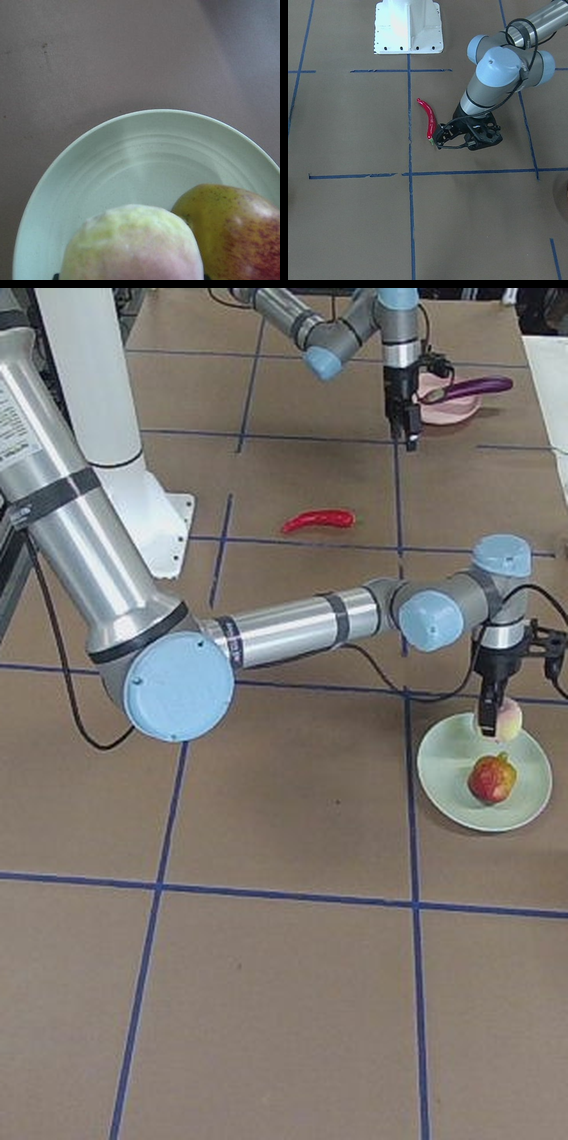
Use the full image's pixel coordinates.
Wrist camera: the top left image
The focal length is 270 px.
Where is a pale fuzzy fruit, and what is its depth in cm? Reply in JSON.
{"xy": [133, 244], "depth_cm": 13.0}
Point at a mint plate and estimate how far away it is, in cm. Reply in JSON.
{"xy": [95, 192], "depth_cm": 21.8}
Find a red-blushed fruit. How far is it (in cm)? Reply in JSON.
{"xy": [240, 233], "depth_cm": 15.7}
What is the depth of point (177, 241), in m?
0.138
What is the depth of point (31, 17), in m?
0.252
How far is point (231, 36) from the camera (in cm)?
27.7
